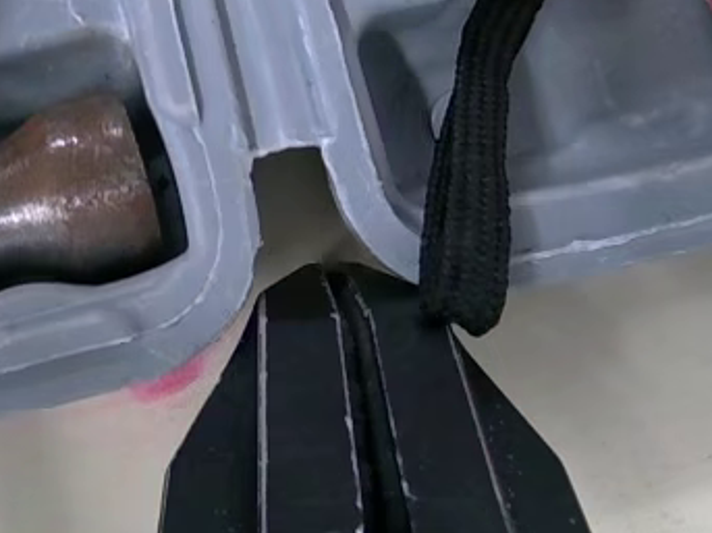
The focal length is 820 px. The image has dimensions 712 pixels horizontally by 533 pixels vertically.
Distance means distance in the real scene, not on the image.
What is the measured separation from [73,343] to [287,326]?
2.2cm

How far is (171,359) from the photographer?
0.260ft

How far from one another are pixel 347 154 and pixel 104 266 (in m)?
0.028

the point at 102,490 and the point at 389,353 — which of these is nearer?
the point at 389,353

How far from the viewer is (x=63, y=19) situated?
85 millimetres

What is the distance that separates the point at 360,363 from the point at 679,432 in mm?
50

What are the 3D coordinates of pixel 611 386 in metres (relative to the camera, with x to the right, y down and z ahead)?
(0.032, 0.015, 0.107)

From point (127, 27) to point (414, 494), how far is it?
0.184ft

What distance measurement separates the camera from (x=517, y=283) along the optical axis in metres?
0.086

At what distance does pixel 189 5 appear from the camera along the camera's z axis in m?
0.081

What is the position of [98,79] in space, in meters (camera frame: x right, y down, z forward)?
(-0.030, -0.021, 0.089)

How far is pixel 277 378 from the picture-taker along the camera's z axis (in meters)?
0.076

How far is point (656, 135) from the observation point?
0.098 meters

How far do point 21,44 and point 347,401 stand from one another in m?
0.053

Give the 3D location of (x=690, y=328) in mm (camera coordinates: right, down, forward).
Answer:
(43, 8, 109)

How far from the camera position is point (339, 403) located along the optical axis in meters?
0.072

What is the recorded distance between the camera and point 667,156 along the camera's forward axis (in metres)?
0.094

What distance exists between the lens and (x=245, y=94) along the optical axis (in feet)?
0.271

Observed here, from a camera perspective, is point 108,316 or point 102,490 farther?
point 102,490

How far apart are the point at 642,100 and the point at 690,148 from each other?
0.037ft

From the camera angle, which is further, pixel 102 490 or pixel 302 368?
pixel 102 490
